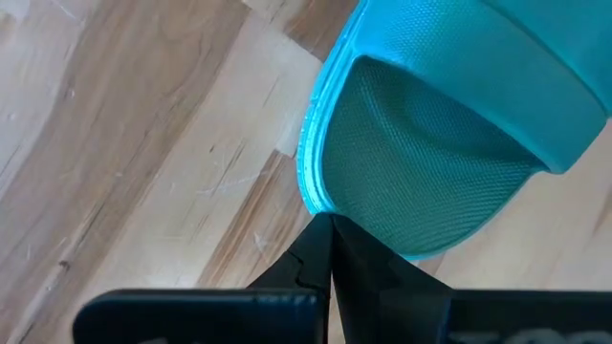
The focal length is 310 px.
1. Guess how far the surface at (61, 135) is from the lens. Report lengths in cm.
10.2
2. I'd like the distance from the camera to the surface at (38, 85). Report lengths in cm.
9.9
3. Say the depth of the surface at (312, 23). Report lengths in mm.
125
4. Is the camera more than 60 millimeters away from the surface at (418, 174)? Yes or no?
Yes
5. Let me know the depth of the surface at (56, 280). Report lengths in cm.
10.5
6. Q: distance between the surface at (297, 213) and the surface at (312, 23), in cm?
7.8
